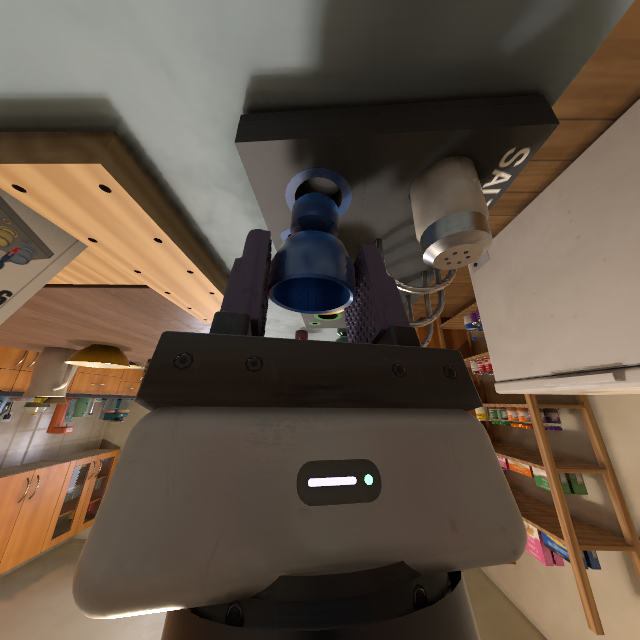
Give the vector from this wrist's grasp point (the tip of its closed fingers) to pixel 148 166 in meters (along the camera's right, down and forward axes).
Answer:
(-0.107, -0.070, 0.021)

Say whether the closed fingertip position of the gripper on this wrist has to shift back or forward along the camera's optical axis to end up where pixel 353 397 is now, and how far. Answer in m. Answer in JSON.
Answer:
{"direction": "back", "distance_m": 0.065}

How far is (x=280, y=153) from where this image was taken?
11.6cm

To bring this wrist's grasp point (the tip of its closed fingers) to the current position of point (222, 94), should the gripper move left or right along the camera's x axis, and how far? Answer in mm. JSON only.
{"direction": "left", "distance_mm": 44}

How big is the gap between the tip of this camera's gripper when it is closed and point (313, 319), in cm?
22.4

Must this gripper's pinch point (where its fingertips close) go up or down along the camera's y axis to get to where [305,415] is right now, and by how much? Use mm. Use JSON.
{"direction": "down", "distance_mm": 55}

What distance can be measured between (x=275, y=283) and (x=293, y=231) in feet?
0.14

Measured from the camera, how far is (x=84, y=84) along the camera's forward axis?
0.11m

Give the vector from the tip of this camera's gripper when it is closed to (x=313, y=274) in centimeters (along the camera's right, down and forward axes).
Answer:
(0.2, 1.1, -3.1)

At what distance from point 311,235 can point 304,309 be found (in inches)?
1.77

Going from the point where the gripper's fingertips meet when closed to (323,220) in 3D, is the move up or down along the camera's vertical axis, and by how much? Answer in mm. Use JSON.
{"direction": "up", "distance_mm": 23}

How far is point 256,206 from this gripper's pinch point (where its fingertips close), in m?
0.09

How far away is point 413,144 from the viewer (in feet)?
0.36

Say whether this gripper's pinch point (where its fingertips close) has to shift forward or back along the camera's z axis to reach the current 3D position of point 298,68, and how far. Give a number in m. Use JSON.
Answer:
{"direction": "back", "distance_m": 0.024}

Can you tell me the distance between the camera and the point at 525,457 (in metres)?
1.45

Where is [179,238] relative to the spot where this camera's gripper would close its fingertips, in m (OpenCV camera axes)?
(-0.111, -0.037, 0.059)

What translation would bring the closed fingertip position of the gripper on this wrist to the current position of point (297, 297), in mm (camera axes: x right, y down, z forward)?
(-9, 17, 10)

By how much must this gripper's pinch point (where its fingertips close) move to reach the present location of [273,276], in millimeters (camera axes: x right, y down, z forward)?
(-17, 10, -23)

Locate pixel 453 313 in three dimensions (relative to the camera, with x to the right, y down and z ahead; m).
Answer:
(1.419, -0.069, 2.417)

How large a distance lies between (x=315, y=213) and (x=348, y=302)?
5.0cm
